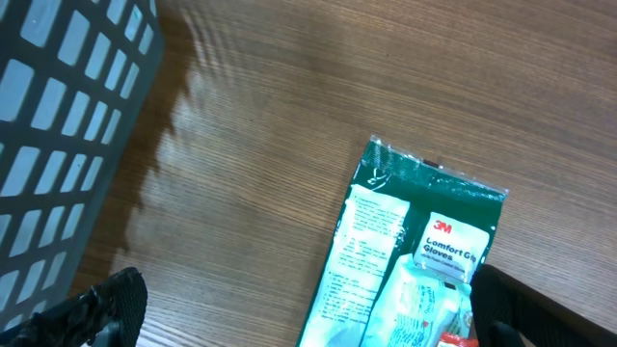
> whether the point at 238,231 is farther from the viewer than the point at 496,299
Yep
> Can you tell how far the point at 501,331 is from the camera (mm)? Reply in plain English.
Relative to the camera, the point at 501,331 sits at a depth of 80 millimeters.
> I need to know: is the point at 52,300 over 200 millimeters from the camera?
Yep
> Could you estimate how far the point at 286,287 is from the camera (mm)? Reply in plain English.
The z-distance from the camera to the point at 286,287 is 277 millimeters.
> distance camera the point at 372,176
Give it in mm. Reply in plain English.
The camera is separated from the point at 372,176 by 277 millimeters.
